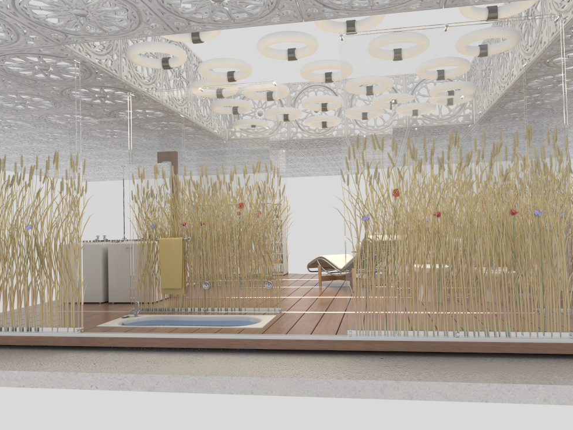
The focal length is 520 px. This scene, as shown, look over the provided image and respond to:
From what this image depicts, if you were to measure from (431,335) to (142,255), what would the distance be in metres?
3.44

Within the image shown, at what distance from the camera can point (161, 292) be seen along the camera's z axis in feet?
19.6

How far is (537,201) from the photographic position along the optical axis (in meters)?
4.15

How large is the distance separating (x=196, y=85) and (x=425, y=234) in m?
4.47

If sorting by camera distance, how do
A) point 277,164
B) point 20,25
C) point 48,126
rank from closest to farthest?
point 20,25
point 48,126
point 277,164

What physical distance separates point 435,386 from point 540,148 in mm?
2074

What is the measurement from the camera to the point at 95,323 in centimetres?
535

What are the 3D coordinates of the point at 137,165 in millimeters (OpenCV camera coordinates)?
(-1758, -582, 6109)

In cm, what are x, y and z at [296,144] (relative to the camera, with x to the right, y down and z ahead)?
(22, -155, 1139)

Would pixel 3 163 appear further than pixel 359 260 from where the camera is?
Yes

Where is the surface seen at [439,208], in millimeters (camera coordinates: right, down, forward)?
(1269, -51, 4281)

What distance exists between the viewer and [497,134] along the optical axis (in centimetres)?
422

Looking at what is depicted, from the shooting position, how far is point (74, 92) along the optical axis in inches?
193

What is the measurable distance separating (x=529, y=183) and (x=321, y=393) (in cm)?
234

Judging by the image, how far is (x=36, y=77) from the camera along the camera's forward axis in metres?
4.97

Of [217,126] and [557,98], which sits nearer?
[557,98]

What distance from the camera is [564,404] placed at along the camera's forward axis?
346 cm

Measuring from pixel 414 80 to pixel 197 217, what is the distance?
289 centimetres

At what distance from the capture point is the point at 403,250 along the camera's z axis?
433 cm

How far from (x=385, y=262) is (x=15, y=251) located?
3.49m

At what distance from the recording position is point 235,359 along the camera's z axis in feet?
14.3

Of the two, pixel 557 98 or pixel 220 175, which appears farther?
pixel 220 175

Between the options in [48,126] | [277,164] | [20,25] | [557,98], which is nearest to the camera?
[557,98]
